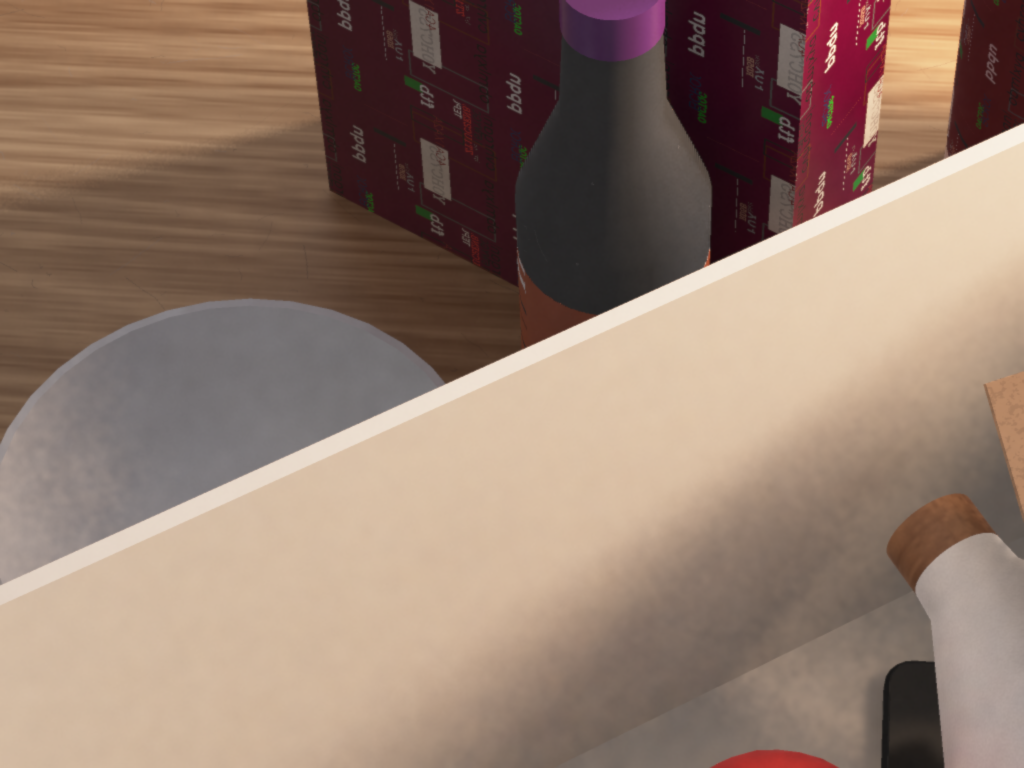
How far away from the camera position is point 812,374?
872mm

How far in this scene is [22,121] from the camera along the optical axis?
1143mm

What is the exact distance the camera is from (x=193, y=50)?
1.161 metres

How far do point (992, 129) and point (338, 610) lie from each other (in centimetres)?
31.1

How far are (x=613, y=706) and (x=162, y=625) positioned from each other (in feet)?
0.677

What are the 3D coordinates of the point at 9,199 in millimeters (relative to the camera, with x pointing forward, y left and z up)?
(1121, 183, 67)

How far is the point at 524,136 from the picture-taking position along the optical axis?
1.018 metres

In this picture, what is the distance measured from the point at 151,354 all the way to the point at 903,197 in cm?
30.9

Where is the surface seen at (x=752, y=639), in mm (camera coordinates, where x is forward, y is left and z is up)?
(976, -76, -81)

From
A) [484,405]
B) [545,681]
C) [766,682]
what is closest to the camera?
[484,405]

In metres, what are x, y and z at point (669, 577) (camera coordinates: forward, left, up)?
(0.918, -0.047, -0.058)

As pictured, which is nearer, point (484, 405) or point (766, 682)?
point (484, 405)

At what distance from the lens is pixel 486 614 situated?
2.889ft

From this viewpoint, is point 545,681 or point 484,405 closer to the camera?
point 484,405

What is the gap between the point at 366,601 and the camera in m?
0.843

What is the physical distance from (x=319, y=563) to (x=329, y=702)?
0.071 m

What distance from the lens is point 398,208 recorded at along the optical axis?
109.9 centimetres

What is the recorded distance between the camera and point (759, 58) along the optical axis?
3.001ft

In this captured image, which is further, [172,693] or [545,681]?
[545,681]

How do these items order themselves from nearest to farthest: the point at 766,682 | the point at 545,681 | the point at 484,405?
the point at 484,405, the point at 545,681, the point at 766,682

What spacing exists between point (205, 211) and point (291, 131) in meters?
0.048

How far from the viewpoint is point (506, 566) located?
866mm

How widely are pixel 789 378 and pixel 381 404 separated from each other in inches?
7.99
